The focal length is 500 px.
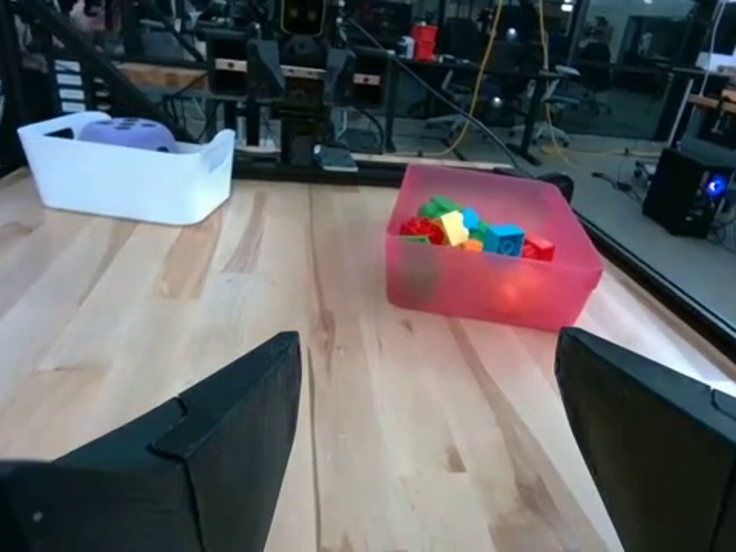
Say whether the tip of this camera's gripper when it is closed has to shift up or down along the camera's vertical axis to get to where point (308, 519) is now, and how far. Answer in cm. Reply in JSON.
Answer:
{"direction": "down", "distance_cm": 10.8}

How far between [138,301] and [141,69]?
4.606 feet

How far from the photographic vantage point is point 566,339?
10.1 cm

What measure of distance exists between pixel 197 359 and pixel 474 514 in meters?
0.21

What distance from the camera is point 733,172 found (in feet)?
9.14

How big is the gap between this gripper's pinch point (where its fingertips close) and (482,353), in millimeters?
304

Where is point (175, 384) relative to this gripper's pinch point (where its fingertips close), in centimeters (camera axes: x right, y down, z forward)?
(-14.3, 5.3, 22.8)

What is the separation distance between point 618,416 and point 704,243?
3.43 meters

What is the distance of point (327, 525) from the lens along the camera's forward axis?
0.850 feet

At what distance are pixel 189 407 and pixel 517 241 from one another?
41.8 cm

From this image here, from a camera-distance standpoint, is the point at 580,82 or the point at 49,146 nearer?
the point at 49,146

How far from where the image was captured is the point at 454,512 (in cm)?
27.2

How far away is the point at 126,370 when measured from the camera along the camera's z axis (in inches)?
13.55

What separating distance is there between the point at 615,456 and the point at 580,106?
512.1 cm

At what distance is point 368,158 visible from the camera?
827 mm

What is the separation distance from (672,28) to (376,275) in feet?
16.70

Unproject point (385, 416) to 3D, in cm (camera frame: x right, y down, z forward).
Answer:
(1.2, 9.2, 32.9)

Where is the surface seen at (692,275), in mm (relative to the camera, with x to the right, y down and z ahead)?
(1648, -4, 2446)

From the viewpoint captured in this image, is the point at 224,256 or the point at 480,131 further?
the point at 480,131

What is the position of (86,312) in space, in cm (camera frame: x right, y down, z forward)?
(-21.9, 2.8, 39.8)

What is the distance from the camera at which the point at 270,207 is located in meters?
0.63

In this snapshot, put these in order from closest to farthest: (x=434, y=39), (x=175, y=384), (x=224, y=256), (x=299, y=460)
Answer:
(x=299, y=460) → (x=175, y=384) → (x=224, y=256) → (x=434, y=39)

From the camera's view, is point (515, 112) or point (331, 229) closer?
point (331, 229)

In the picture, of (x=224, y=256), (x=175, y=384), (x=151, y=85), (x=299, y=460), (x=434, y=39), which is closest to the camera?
(x=299, y=460)

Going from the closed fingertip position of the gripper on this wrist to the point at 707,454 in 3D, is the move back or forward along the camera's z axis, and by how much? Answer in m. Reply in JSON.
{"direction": "back", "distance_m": 0.047}

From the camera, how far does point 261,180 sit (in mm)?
718

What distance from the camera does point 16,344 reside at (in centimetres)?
35.5
